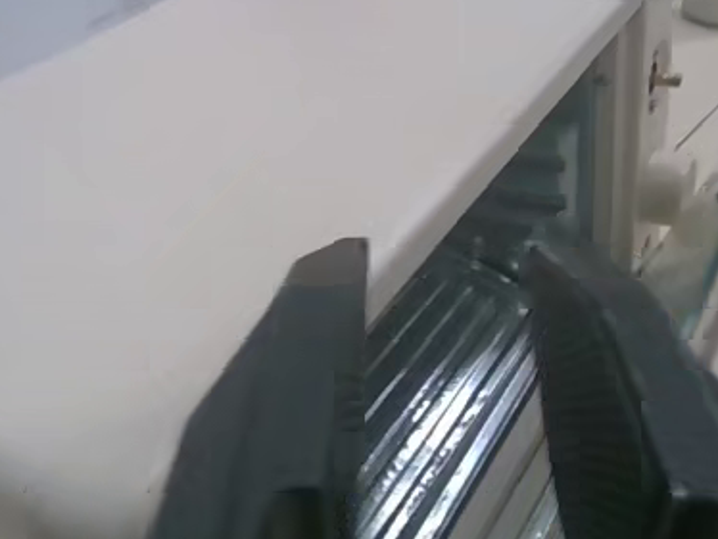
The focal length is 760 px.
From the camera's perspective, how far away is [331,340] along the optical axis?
0.073 m

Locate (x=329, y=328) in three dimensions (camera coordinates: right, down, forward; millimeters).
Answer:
(-3, 6, 75)

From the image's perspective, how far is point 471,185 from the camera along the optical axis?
0.171 metres

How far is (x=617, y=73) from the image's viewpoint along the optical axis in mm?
270

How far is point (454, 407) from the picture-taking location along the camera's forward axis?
0.962 ft

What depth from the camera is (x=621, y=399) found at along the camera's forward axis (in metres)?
0.065

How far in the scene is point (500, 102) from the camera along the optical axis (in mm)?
193

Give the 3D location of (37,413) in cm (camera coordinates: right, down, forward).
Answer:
(-5.1, 2.3, 12.4)

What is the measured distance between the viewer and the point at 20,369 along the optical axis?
13.3 centimetres

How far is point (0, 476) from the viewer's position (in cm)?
11.6

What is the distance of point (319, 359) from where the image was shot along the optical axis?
0.071 m

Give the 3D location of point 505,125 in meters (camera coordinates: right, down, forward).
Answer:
(0.036, -0.036, 0.184)
